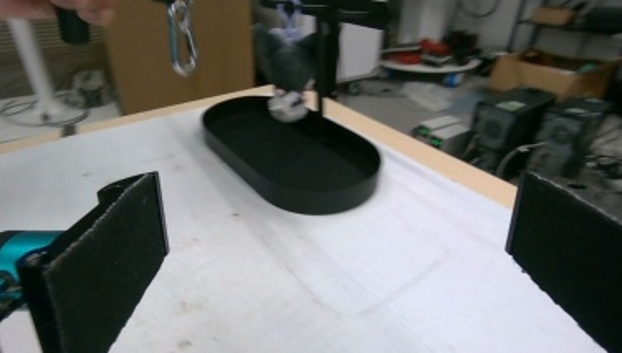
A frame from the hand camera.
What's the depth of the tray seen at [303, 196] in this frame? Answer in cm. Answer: 36.4 cm from the camera.
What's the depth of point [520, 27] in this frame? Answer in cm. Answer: 282.0 cm from the camera.
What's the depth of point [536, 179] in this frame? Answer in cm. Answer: 8.4 cm from the camera.
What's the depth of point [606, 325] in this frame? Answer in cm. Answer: 7.0 cm from the camera.
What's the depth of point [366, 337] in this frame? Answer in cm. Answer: 26.2 cm from the camera.
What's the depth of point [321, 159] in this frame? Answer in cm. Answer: 47.1 cm from the camera.
